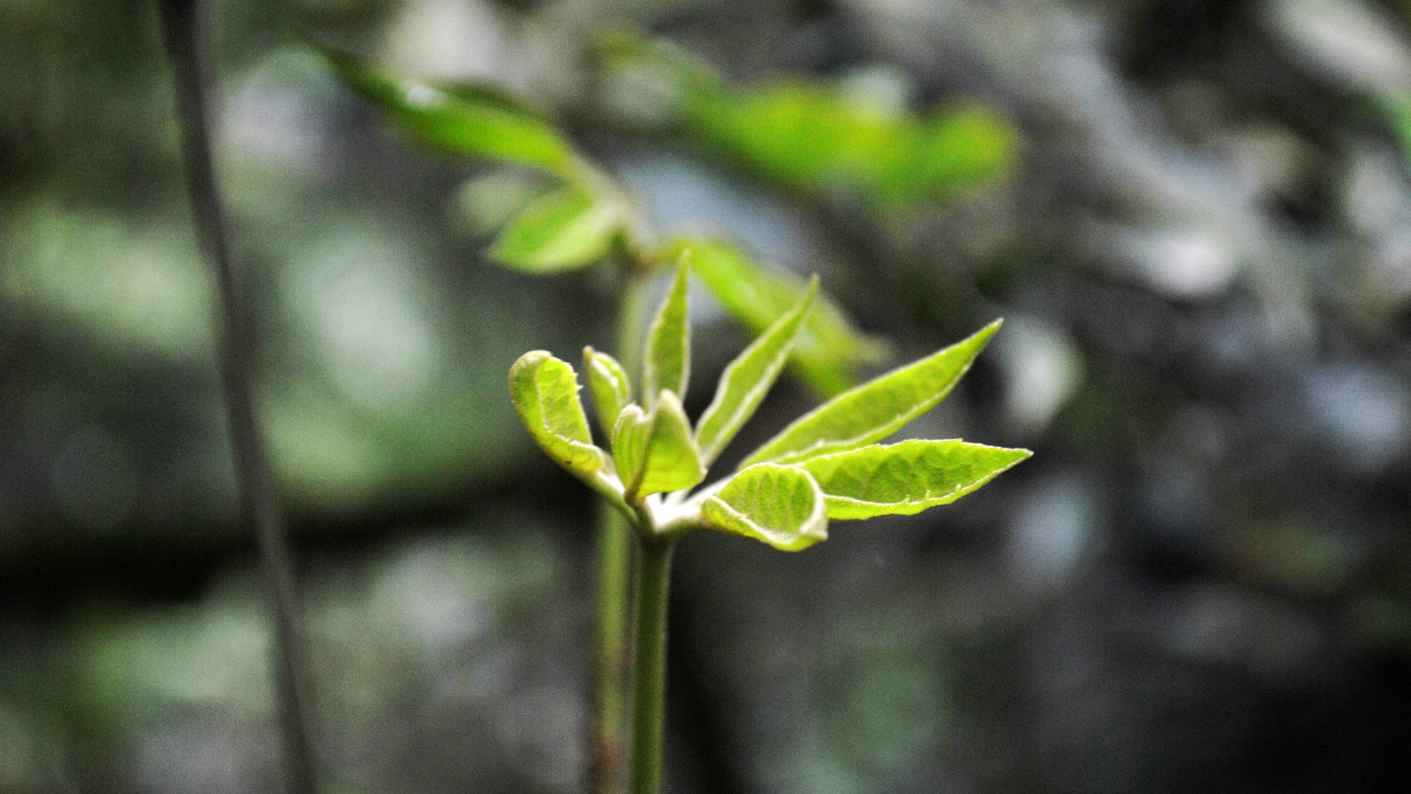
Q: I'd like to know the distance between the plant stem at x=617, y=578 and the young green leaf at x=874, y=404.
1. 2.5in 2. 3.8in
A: 2.
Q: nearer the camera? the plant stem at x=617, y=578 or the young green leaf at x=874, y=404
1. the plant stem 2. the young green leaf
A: 2.
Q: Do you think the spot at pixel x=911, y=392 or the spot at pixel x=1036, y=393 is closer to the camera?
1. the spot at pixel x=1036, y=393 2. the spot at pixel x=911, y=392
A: 2.
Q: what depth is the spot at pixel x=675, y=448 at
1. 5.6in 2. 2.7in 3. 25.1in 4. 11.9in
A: 1.
